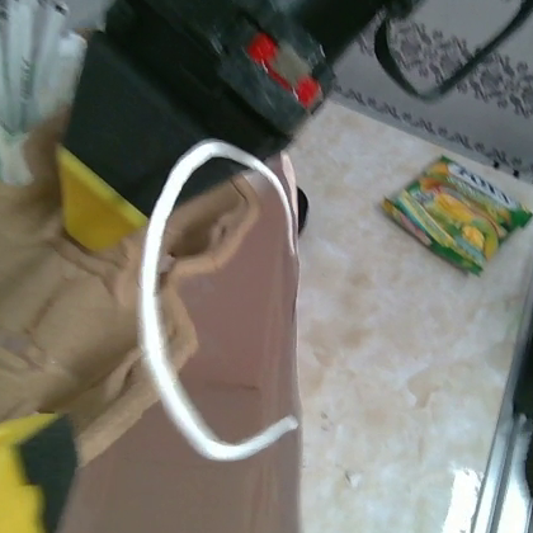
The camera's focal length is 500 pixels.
How wide is the snack packet near (x=453, y=211) from the gripper's point of view?
[a] 0.302 m
[b] 0.193 m
[c] 0.124 m

c

